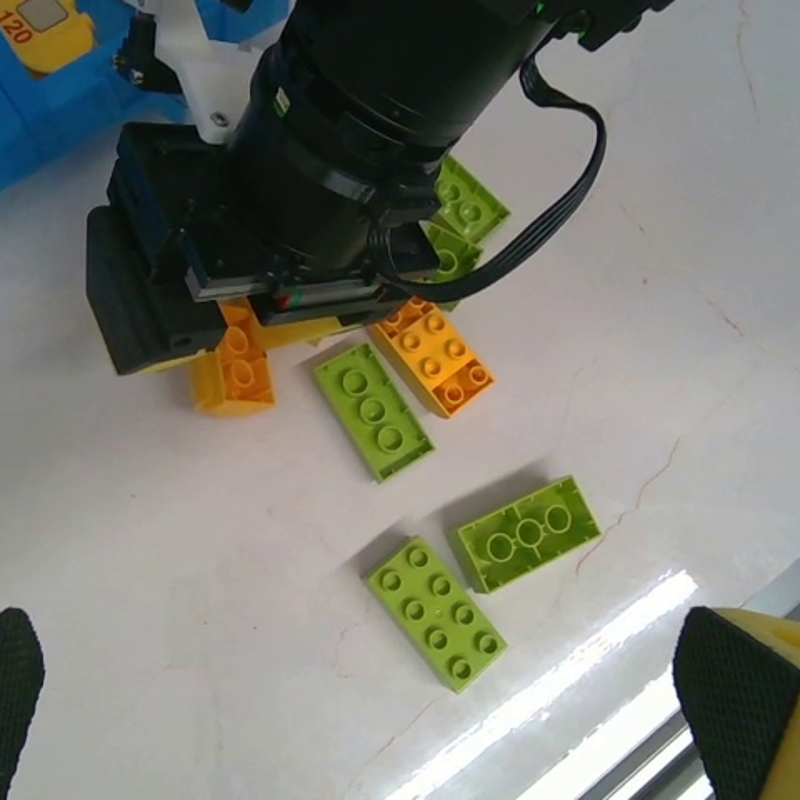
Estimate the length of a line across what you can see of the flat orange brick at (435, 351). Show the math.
Physical size ≈ 3.6 cm
Edges: (401, 379), (459, 333)
Size in pixels = √((459 − 401)² + (379 − 333)²) = 74 px
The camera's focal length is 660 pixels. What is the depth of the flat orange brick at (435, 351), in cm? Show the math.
Depth = focal length × physical size ÷ size in pixels = 660 × 3.6 ÷ 74 = 32.1 cm
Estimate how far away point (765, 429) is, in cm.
35.7
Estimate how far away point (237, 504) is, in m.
0.308
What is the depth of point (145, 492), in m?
0.303
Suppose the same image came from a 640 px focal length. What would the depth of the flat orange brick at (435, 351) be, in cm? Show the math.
Depth = focal length × physical size ÷ size in pixels = 640 × 3.6 ÷ 74 = 31.1 cm
